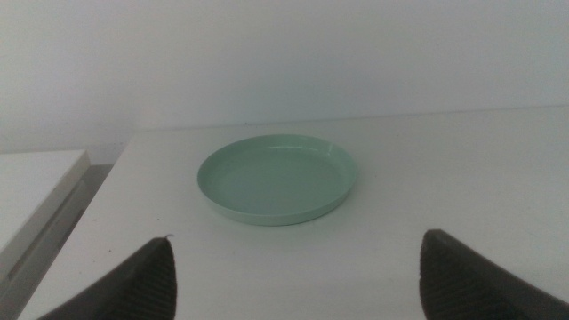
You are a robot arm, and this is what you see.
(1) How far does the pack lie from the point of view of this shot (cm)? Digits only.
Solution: Not in view.
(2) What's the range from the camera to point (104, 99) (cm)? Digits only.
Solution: 60.2
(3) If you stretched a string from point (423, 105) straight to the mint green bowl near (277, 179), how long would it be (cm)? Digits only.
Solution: 29.5
